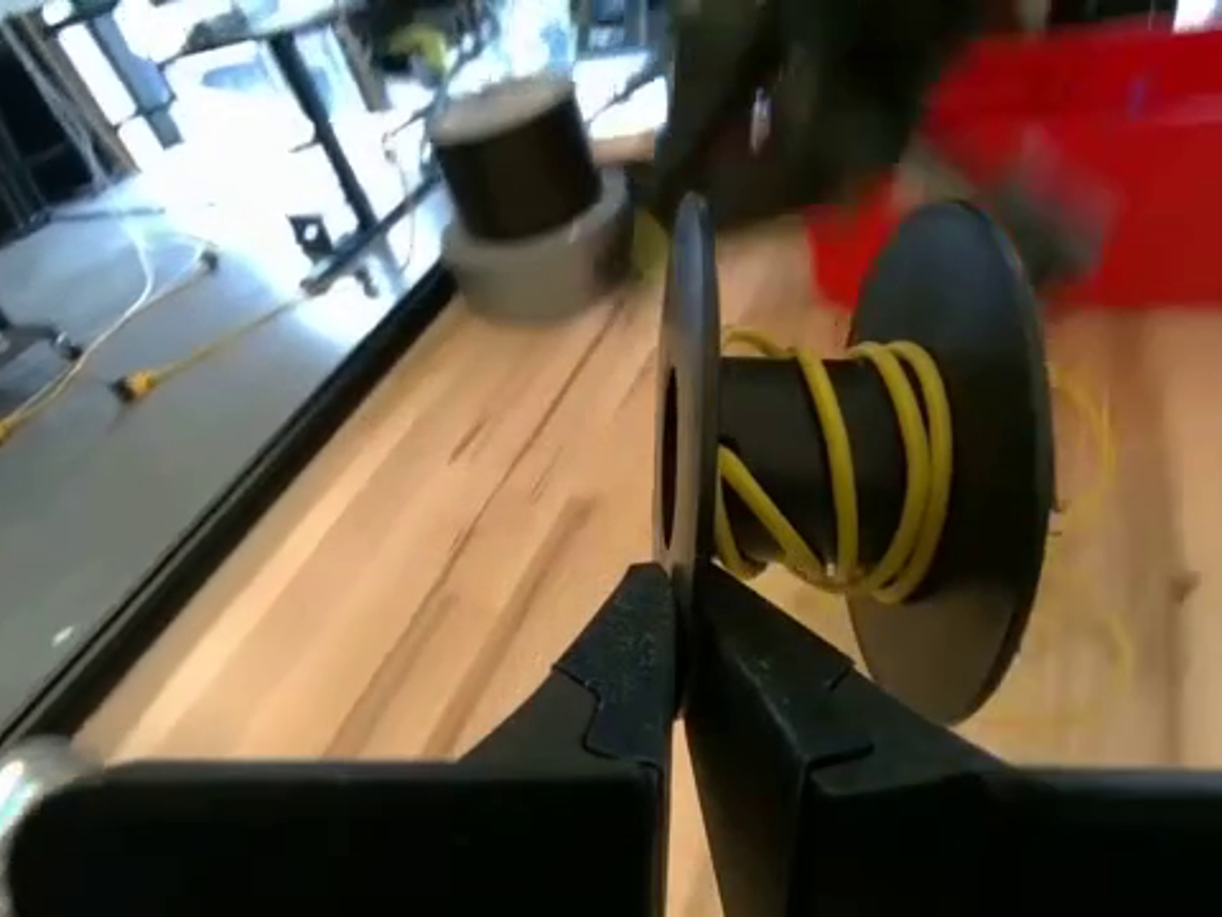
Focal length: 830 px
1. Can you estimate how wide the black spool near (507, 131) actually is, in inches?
Measured across, the black spool near (507, 131) comes to 3.7 in.
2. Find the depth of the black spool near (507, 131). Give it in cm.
Relative to the camera, the black spool near (507, 131) sits at a depth of 48.9 cm.
